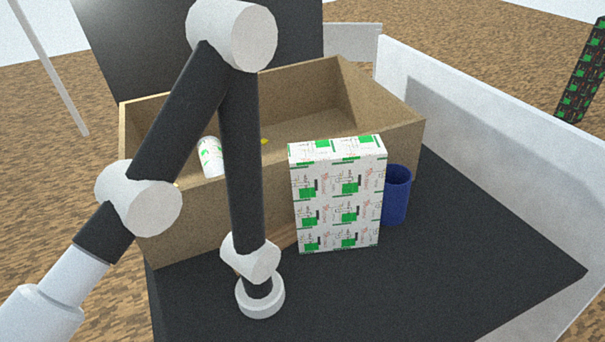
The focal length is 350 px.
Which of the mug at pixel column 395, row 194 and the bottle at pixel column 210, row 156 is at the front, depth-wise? the mug
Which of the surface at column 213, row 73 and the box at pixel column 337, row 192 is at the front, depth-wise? the surface at column 213, row 73
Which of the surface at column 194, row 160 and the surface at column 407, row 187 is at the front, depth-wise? the surface at column 407, row 187
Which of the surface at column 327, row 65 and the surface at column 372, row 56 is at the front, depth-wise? the surface at column 327, row 65
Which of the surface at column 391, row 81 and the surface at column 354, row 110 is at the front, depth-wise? the surface at column 354, row 110
